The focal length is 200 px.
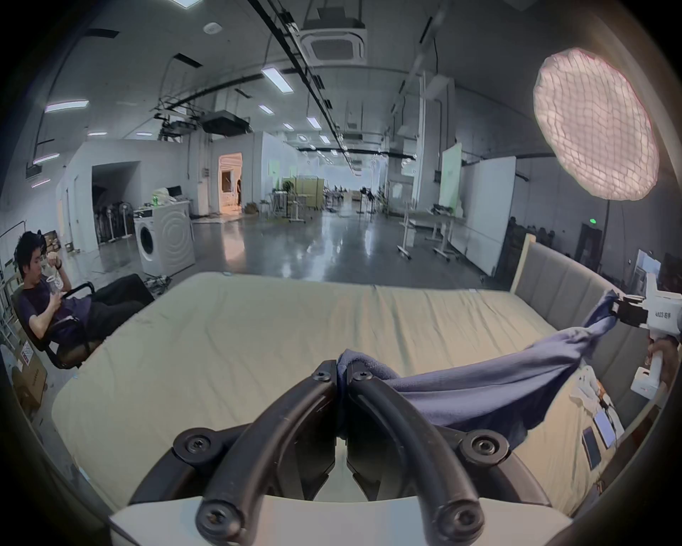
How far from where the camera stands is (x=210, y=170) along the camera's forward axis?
5.733m

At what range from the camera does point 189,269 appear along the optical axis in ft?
7.009

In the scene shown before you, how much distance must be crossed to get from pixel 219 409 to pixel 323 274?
205.0 cm

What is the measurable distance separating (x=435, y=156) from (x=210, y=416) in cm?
650.2

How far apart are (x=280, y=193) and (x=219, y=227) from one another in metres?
2.221

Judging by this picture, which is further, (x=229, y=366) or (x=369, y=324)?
(x=369, y=324)

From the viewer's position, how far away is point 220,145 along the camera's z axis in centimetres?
546.3

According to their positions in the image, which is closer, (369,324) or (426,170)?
(369,324)

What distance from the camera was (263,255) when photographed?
2.891 m

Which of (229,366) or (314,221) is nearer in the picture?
(229,366)

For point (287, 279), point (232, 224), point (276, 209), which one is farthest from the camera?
point (276, 209)

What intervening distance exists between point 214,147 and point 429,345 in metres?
8.430

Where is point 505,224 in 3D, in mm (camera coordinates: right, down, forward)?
(2201, -670, 2087)

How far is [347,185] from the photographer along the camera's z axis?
676.1 cm

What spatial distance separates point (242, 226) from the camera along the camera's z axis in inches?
184.25

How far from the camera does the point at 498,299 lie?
0.930 m

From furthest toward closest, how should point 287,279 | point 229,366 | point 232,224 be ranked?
point 232,224
point 287,279
point 229,366

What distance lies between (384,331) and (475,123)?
318.76 inches

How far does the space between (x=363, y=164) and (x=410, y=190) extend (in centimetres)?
187.9

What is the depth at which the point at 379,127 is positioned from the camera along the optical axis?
6.183 meters

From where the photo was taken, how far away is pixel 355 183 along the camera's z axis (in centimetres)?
669.6

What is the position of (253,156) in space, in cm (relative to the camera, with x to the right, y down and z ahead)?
(-297.7, -397.3, 567.9)

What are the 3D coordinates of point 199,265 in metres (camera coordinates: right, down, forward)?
(-1.945, -0.113, 2.341)
